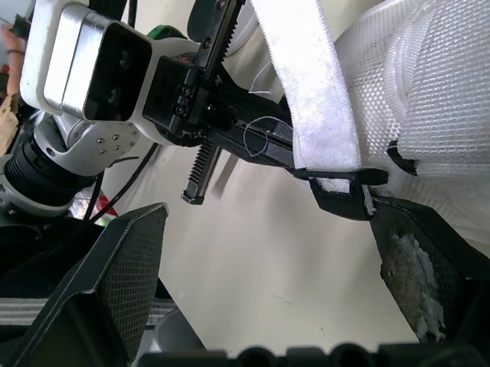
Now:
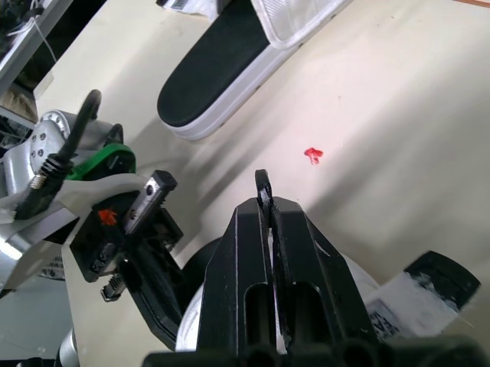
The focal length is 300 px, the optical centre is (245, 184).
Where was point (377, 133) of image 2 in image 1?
out of view
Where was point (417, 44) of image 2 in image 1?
out of view
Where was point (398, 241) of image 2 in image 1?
out of view
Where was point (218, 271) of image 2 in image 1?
on the gripper
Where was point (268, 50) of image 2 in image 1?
out of view
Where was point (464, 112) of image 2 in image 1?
out of view
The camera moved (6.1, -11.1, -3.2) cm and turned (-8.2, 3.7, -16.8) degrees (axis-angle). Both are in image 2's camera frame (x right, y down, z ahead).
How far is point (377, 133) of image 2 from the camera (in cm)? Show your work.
Same point in image 1: out of view, so can't triangulate
Depth by eye ≈ 15.5 cm
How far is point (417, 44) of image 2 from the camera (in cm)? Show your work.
Same point in image 1: out of view, so can't triangulate
Depth by eye ≈ 16.3 cm
